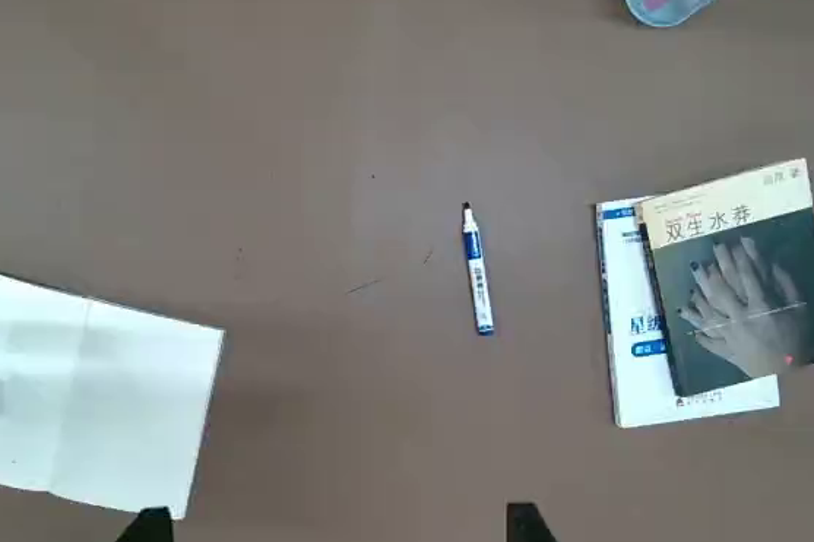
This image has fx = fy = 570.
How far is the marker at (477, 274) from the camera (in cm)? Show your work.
Physical span ≈ 13.8 cm
Edges: (467, 202), (486, 335)
Span in the image = √((486 - 467)² + (335 - 202)²) = 134 px
Distance = focal length × physical span / span in the image = 570 × 13.8 / 134 = 58.7 cm
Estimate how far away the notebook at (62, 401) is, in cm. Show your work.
Physical span ≈ 20.7 cm
Edges: (43, 489), (85, 296)
Span in the image = √((85 - 43)² + (489 - 296)²) = 198 px
Distance = focal length × physical span / span in the image = 570 × 20.7 / 198 = 59.6 cm
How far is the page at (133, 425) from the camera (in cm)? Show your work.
Physical span ≈ 20.9 cm
Edges: (114, 508), (159, 316)
Span in the image = √((159 - 114)² + (508 - 316)²) = 197 px
Distance = focal length × physical span / span in the image = 570 × 20.9 / 197 = 60.5 cm
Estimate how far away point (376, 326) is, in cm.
59.2
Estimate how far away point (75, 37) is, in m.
0.558
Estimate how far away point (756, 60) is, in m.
0.576
